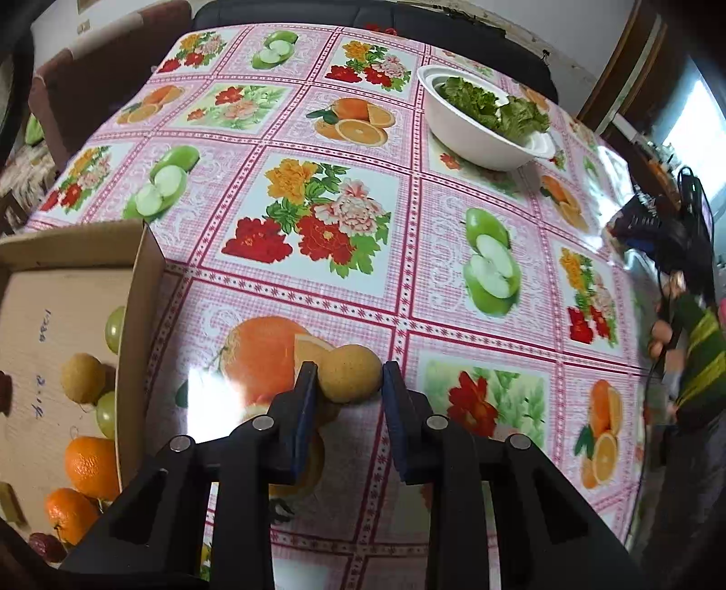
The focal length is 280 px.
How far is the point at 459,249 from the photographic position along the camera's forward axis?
0.17 m

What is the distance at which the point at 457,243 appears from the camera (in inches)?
6.90

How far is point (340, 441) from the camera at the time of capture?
0.382 feet

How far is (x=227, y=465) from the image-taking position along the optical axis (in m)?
0.06

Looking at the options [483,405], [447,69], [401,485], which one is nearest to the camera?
[401,485]

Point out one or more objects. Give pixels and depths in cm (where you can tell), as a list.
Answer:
- green striped sleeve [701,363]
- table [409,227]: 17.4 cm
- round tan-yellow fruit [350,373]: 10.8 cm
- open cardboard box [141,291]: 10.5 cm
- white bowl [477,141]: 18.1 cm

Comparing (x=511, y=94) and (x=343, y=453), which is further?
(x=511, y=94)

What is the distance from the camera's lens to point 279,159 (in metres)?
0.18

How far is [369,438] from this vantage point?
0.12 metres

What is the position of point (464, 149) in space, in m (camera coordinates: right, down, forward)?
(0.098, -0.127, 0.200)

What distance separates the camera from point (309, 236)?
160 millimetres

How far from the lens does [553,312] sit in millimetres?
166

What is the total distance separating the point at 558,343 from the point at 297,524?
0.642 ft

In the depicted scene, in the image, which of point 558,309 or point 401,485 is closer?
point 401,485

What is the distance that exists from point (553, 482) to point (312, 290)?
13.4 centimetres

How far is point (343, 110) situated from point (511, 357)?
0.829 ft

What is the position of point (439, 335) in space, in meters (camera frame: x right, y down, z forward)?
(0.049, 0.020, 0.147)

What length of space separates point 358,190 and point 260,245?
7.7cm
